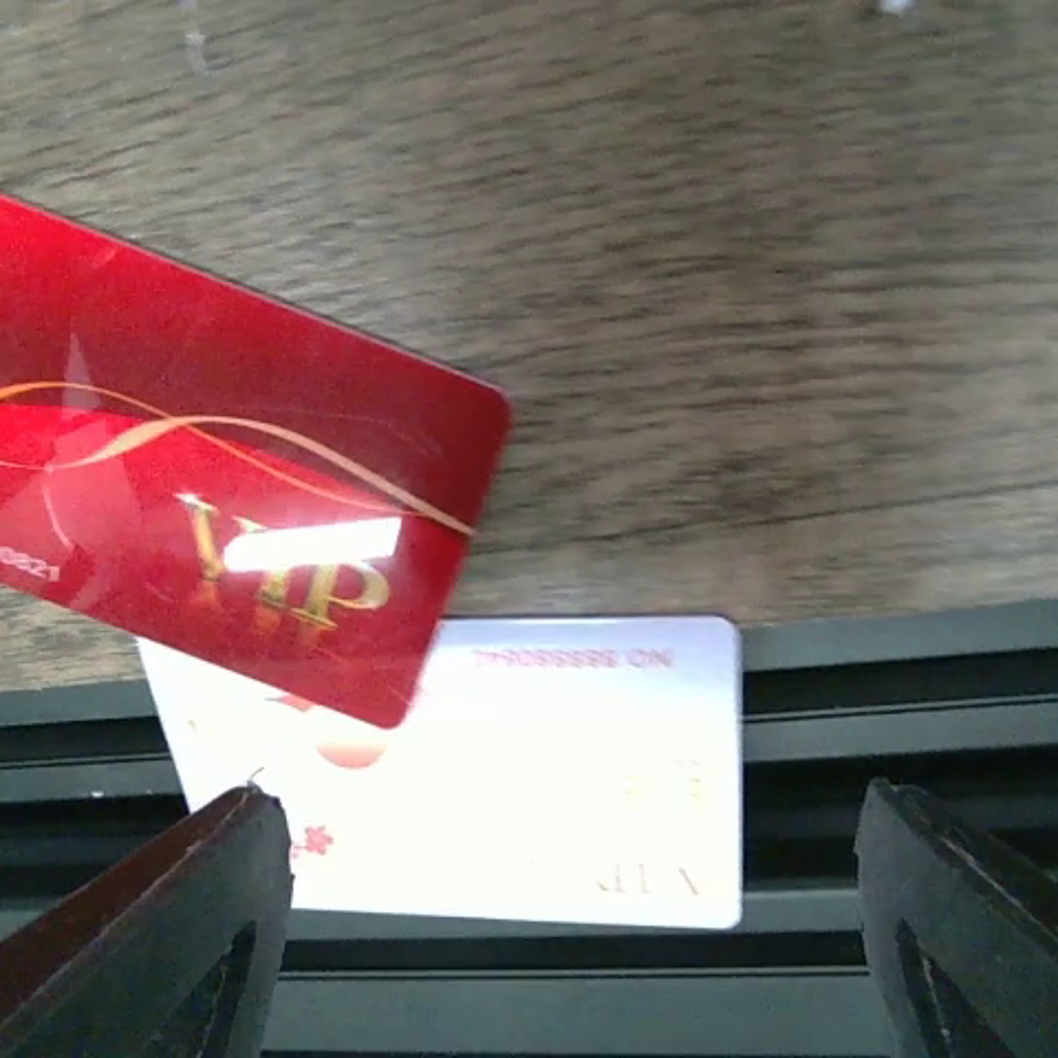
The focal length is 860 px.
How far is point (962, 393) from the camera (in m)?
0.10
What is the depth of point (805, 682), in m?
0.12
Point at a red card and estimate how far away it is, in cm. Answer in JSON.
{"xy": [111, 430], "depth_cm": 11.0}
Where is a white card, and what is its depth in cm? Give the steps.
Pixel: (556, 781)
Opposite edges: (178, 777), (738, 771)
Size in the image = sqrt((738 - 178)^2 + (777 - 771)^2) = 560 px
Actual size: about 8.7 cm
Distance from the camera = focal length * actual size / size in the image = 860 * 8.7 / 560 = 13.4 cm
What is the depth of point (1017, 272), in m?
0.09
